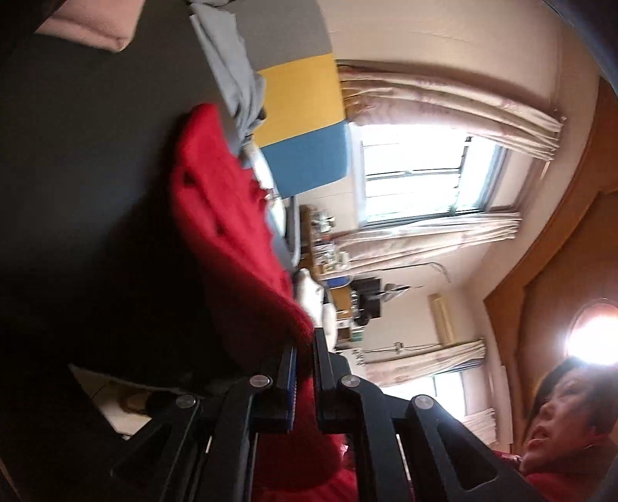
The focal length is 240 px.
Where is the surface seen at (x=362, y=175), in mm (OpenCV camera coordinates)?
(401, -569, 1699)

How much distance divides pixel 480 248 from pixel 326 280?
2096 millimetres

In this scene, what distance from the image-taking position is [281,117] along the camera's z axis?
969 mm

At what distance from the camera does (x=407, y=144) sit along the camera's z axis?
1526mm

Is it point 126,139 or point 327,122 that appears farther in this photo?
point 327,122

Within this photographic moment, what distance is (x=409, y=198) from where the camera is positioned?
1988 mm

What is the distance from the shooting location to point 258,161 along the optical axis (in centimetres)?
94.8

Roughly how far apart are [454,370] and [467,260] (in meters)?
1.62

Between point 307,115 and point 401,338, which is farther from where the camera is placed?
point 401,338

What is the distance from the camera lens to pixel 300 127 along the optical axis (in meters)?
1.04

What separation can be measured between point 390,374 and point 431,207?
7.100 ft

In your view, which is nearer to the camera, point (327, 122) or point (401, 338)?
point (327, 122)

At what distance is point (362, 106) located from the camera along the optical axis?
1063 millimetres

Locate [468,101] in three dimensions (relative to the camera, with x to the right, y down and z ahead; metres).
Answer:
(1.012, -0.979, 1.036)

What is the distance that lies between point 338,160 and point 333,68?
0.53 metres

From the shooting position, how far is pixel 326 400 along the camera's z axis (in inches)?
2.66

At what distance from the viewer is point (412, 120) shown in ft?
3.69
